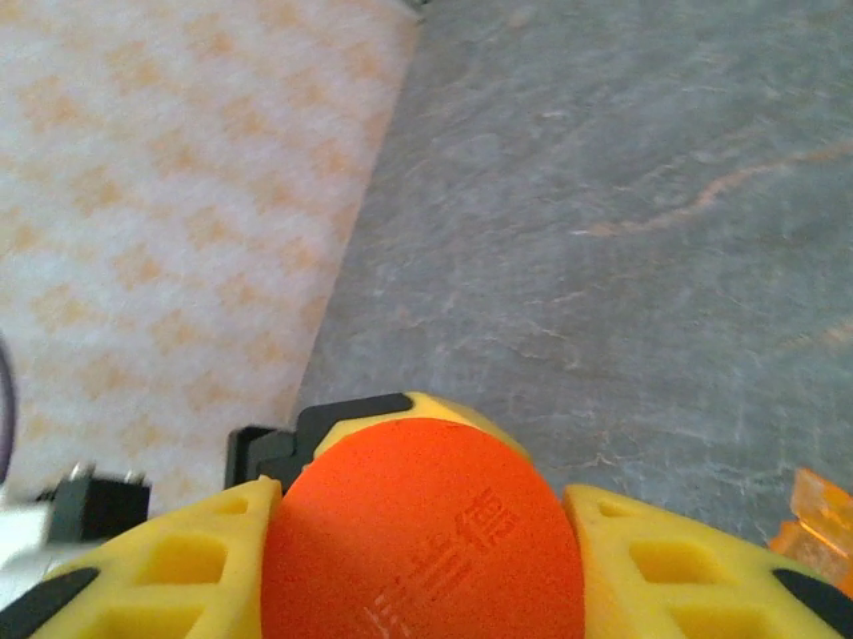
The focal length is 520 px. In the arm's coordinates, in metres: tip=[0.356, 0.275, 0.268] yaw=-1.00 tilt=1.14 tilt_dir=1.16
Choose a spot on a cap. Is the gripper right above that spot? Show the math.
Cap: at (424, 533)
Going straight down, the gripper lands at: (819, 524)
Error right in the picture ≈ 0.015 m, ignoring height (the point only appears left of the landing spot because of the viewpoint)
Error up in the picture ≈ -0.004 m
Picture right, in the arm's axes = (cos(yaw), sin(yaw)) = (cos(-1.00), sin(-1.00)) = (0.540, -0.841)
Picture up, in the arm's axes = (-sin(yaw), cos(yaw)) = (0.841, 0.540)
Move = error right * picture right + error up * picture up = 0.015 * (0.540, -0.841) + (-0.004) * (0.841, 0.540) = (0.005, -0.015) m
Target = tip + move = (0.356, 0.275) + (0.005, -0.015) = (0.361, 0.260) m
Length of the move = sqrt(0.005^2 + (-0.015)^2) = 0.016 m
Lined up (within 0.02 m)? 0.016 < 0.02, so yes
